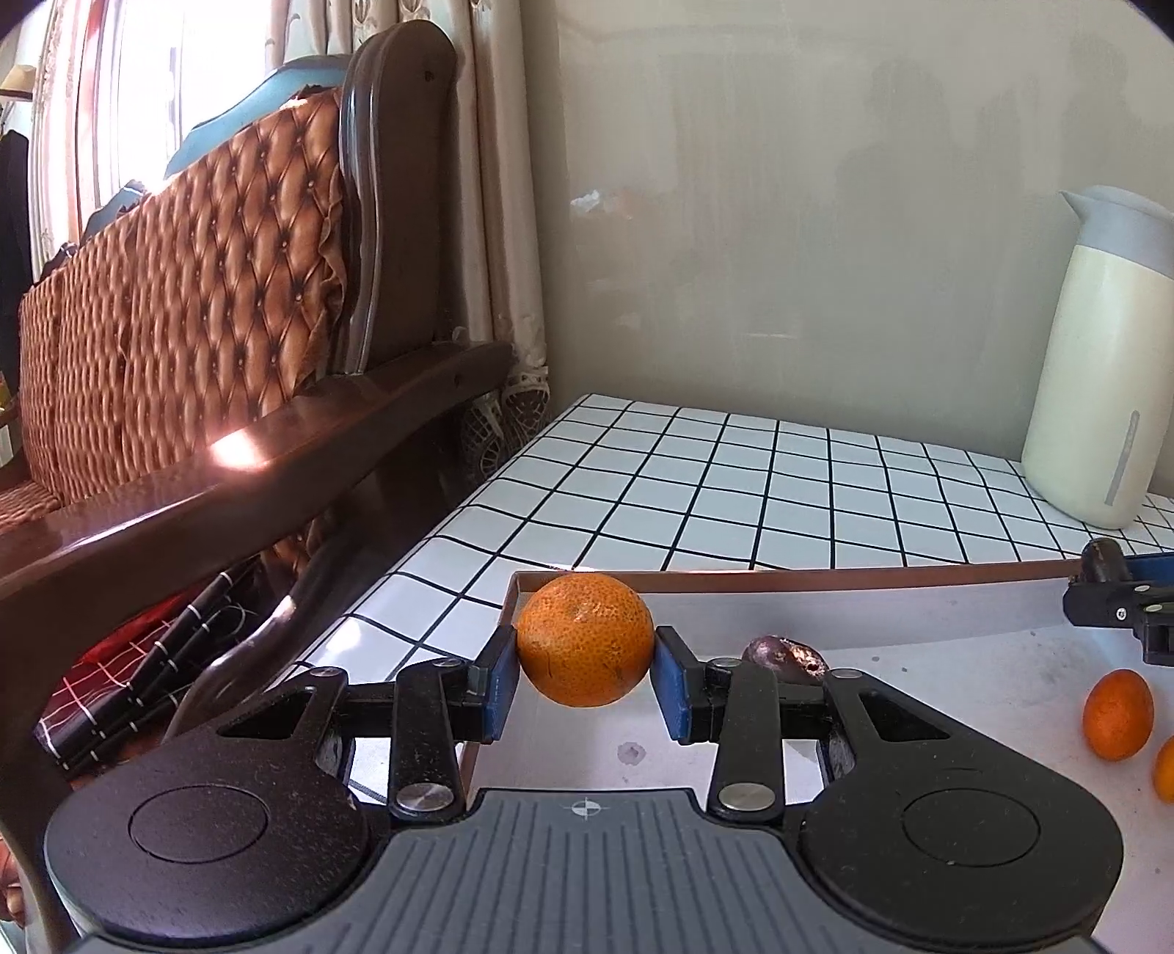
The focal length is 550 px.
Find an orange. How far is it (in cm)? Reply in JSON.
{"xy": [585, 630], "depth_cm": 13.3}
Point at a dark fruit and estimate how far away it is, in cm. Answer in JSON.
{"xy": [797, 664], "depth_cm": 19.5}
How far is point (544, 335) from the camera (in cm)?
55.4
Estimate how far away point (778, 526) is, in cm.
33.0
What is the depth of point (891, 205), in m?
0.38
